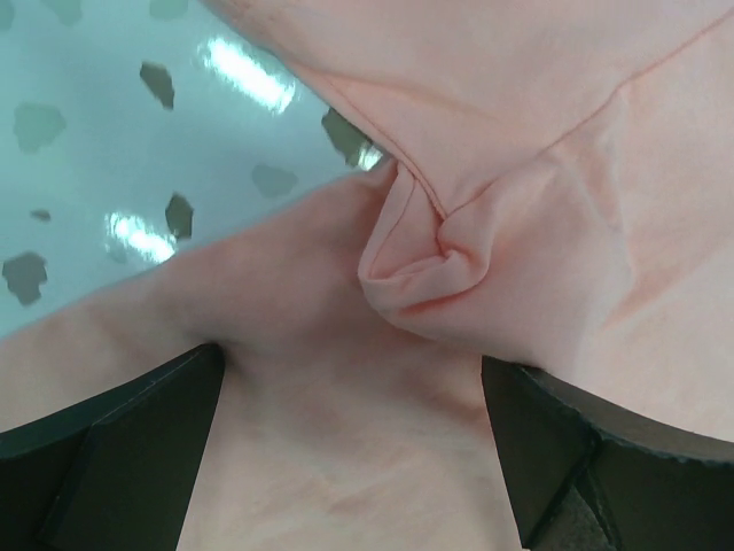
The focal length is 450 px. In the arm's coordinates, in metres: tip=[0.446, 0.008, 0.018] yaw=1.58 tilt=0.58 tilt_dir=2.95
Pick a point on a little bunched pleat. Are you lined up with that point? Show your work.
Little bunched pleat: at (430, 258)
Where the gripper would land: (349, 350)
Gap right in the image ≈ 0.023 m
Gap up in the image ≈ 0.035 m
Image right, in the arm's axes = (cos(yaw), sin(yaw)) = (cos(1.58), sin(1.58)) = (-0.009, 1.000)
Image up, in the arm's axes = (-sin(yaw), cos(yaw)) = (-1.000, -0.009)
Move = gap right · image right + gap up · image up = 0.023 · (-0.009, 1.000) + 0.035 · (-1.000, -0.009) = (-0.035, 0.023) m
New position = tip + move = (0.446, 0.008) + (-0.035, 0.023) = (0.411, 0.031) m
Length of the move = √((-0.035)² + 0.023²) = 0.042 m
Lined up (within 0.02 m)? 0.042 ≥ 0.02, so no
